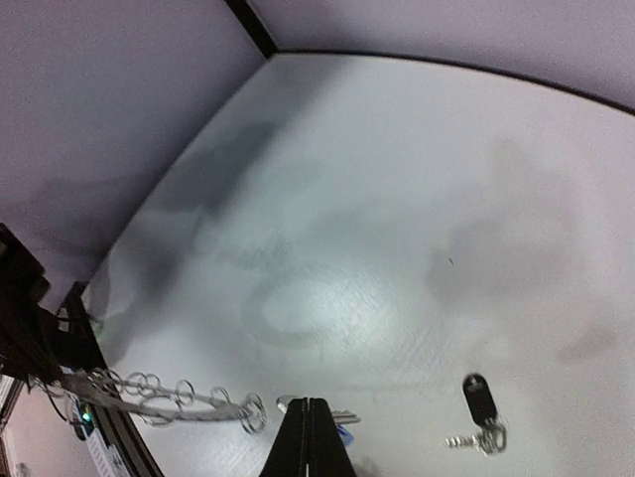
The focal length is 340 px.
Prompt: Report the depth value at pixel (545, 387). [mm] Roughly is fine. Answer in JSON.
Response: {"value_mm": 219}

Prompt: In this image, is pixel (277, 411) over 700 millimetres away from the camera? Answer in JSON.
Response: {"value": false}

Prompt: What's the as-the-crow-flies distance from pixel (235, 280) to pixel (455, 234) (mm)? Roughly is fine. Answer in JSON.
Response: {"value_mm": 272}

Prompt: What's the z-distance of pixel (235, 280) from the camera (mm)? Roughly is fine. Answer in JSON.
Response: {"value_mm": 430}

